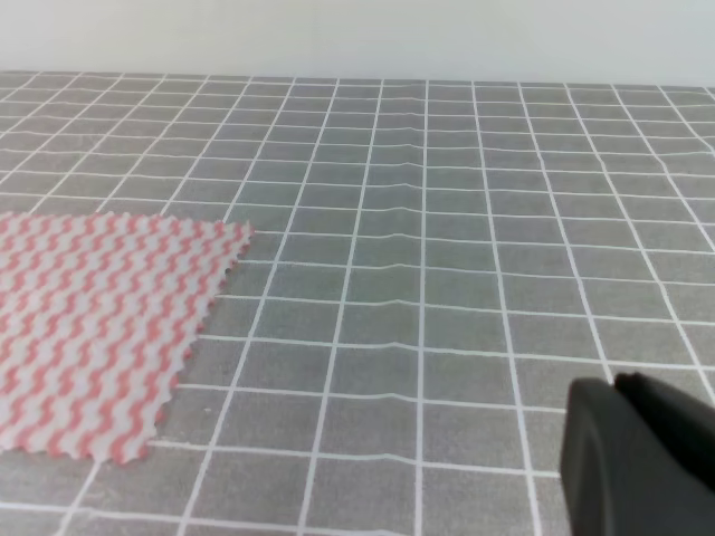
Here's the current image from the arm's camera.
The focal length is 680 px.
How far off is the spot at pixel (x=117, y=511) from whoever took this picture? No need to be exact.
Depth: 28 centimeters.
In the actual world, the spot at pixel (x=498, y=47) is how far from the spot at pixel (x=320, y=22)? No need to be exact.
The distance is about 19 centimeters.
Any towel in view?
Yes.
